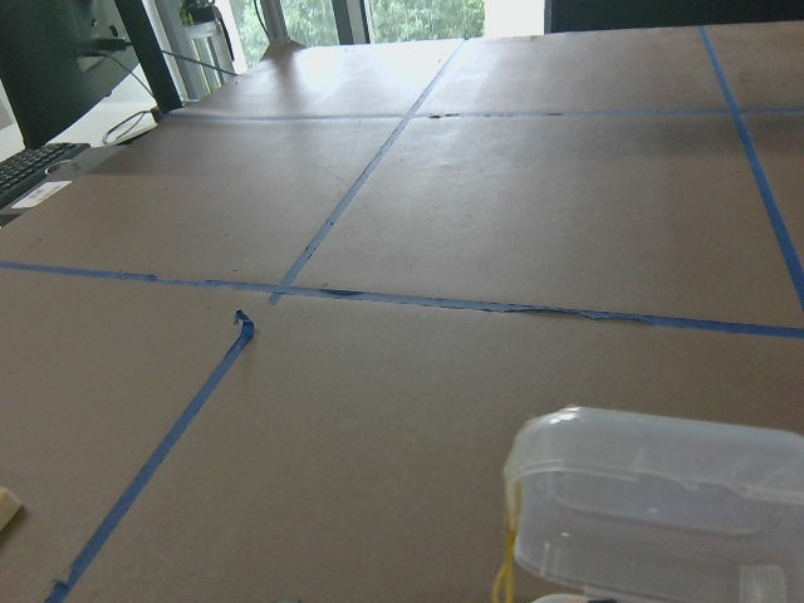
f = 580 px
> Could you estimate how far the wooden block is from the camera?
348 mm
